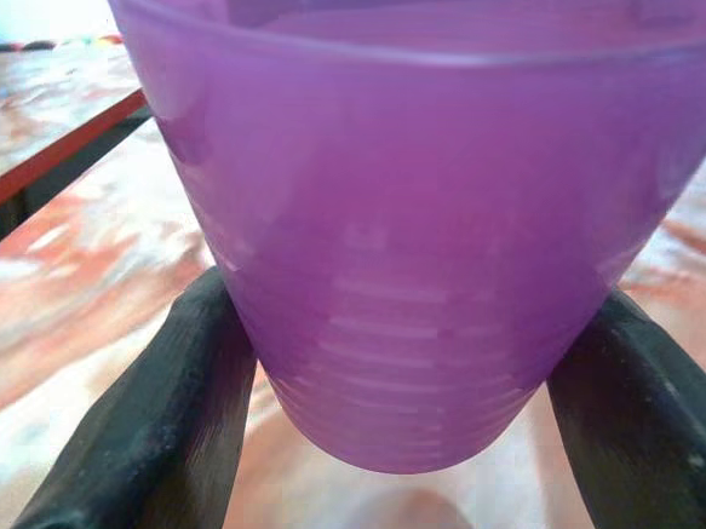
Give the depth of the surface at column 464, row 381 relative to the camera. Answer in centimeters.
Roughly 6.5 centimeters

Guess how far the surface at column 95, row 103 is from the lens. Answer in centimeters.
Roughly 54.3 centimeters

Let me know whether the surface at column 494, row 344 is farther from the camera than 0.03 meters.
Yes

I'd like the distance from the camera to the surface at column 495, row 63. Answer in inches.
Roughly 1.6 inches

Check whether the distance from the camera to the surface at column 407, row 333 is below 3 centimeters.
No

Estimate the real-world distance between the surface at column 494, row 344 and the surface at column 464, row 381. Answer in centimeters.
Roughly 0.8 centimeters

